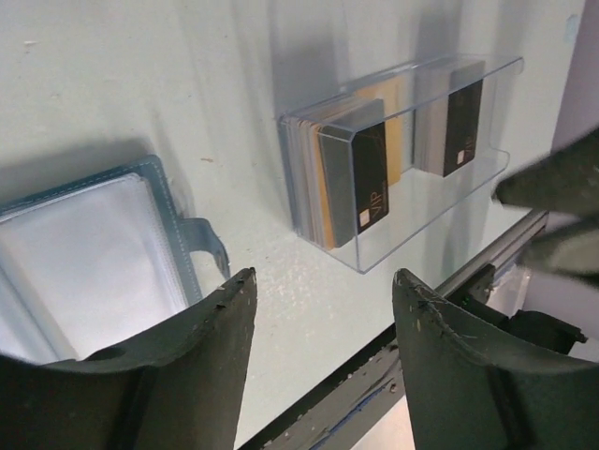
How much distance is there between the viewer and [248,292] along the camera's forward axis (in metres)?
0.133

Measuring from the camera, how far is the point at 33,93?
166 mm

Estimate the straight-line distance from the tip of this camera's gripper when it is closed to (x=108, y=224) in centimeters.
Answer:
10.4

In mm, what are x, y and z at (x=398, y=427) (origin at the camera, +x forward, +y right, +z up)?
(544, 137, -280)

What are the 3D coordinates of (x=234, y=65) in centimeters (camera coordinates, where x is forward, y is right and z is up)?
(21.5, -3.4, 8.4)

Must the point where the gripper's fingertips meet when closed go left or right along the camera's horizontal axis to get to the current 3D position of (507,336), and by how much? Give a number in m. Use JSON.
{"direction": "right", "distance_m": 0.034}

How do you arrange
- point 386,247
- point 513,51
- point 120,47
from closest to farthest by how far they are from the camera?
point 120,47 < point 386,247 < point 513,51

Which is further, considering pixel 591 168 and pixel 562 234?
pixel 591 168

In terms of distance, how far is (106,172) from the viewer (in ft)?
0.623

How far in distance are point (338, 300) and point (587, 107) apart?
19.99 inches

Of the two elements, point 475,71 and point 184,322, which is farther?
point 475,71

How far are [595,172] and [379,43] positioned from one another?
16.5 centimetres

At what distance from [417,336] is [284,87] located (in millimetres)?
179

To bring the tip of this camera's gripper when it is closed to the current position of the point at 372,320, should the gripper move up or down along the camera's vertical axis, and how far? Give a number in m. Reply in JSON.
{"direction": "down", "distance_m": 0.078}

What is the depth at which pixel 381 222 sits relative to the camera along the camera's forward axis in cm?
35.4

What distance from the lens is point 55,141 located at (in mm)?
176

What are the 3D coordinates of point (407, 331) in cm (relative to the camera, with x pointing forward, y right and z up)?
(12.0, 3.3, -3.2)

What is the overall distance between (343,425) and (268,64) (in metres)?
0.375

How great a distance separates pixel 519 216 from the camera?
1.963 feet

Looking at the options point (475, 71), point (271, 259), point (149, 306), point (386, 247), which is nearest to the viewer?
point (149, 306)

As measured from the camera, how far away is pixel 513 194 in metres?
0.196

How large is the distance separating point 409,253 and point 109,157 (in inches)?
11.93

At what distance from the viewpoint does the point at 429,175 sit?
38.0 centimetres

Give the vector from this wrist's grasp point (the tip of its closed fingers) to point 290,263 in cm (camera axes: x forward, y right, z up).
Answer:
(14.8, -1.5, -0.9)

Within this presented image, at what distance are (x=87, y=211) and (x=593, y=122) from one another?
2.205 feet

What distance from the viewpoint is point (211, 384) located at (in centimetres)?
9.2

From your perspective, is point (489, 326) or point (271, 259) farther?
point (271, 259)
